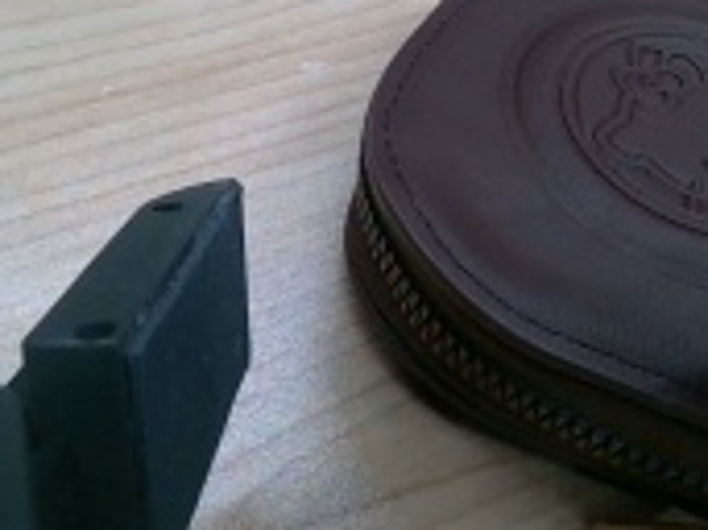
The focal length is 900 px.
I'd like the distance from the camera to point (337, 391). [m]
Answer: 0.136
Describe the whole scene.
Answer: A dark brown, leather-look case with rounded edges, a zip around its side and an embossed round emblem on top sits on a pale wooden surface. A dark gripper finger with two small holes in its end reaches in from the lower left. The image is slightly blurry.
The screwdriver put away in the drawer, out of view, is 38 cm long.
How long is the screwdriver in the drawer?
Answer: The screwdriver is 38 cm long.
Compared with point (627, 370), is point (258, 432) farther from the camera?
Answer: Yes.
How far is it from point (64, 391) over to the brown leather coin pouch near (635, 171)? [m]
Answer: 0.089
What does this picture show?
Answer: It shows a dark gripper finger near a zipped brown case with an embossed design, on a light wood surface.
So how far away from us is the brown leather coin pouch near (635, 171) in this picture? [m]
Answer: 0.130
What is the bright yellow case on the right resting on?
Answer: The case is dark brown rather than bright yellow, and it rests on a light wooden surface.
